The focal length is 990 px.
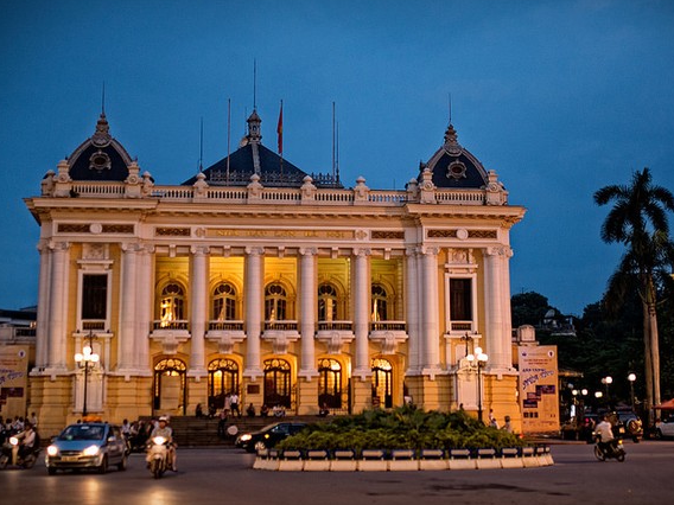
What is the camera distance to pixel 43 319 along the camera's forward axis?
5359 centimetres

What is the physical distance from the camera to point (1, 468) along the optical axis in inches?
1178

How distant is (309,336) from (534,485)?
114 ft

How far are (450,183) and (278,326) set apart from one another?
43.5ft

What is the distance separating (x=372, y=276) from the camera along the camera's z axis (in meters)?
60.0

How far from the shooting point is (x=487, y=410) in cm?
5461

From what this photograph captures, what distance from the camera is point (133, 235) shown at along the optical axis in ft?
178

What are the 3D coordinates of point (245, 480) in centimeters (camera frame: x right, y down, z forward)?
(-217, 540, 2341)

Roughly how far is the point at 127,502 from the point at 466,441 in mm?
12266

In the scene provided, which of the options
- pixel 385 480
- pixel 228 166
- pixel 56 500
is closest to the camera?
pixel 56 500

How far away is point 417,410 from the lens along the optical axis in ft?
98.8

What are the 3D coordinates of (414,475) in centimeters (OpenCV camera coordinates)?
(194, 558, 2456)

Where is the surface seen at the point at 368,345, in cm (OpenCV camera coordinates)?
(178, 528, 5597)

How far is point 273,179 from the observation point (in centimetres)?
6536

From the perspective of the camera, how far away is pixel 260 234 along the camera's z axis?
55961 mm

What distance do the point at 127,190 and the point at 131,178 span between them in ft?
2.30

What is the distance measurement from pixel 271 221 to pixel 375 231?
235 inches

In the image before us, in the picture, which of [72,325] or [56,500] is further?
[72,325]

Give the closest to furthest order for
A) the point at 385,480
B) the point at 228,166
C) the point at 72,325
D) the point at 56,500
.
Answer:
1. the point at 56,500
2. the point at 385,480
3. the point at 72,325
4. the point at 228,166

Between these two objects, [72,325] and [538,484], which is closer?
[538,484]

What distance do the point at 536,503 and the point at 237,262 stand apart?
43.4m

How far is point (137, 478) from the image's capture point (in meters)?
25.2

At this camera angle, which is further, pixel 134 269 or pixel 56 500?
pixel 134 269
